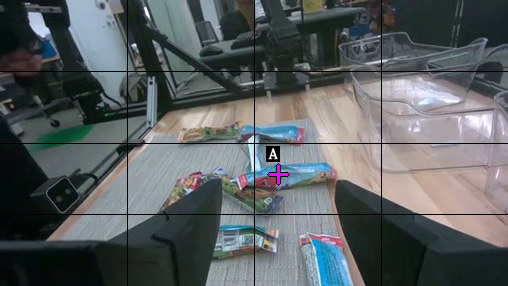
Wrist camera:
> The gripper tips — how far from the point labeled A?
0.229 metres.
